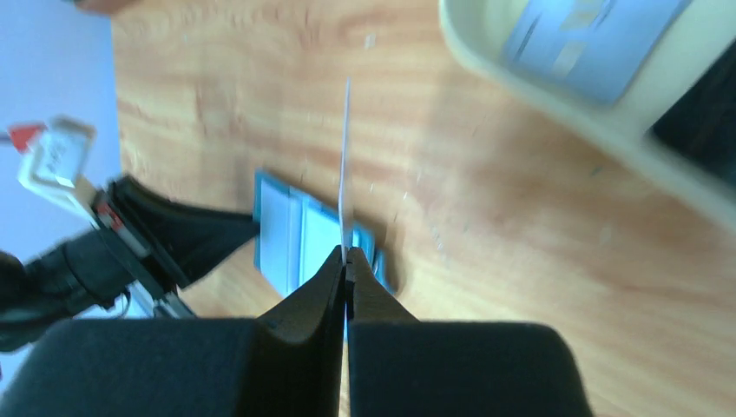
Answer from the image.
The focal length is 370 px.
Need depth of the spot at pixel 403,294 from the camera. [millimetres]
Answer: About 258 millimetres.
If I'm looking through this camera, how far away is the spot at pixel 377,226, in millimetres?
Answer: About 266 millimetres.
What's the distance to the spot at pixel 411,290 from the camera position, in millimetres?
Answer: About 252 millimetres.
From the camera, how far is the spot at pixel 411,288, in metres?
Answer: About 0.252 metres.
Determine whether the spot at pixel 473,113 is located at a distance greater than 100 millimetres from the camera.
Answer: Yes.
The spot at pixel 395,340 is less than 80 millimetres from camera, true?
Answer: Yes.
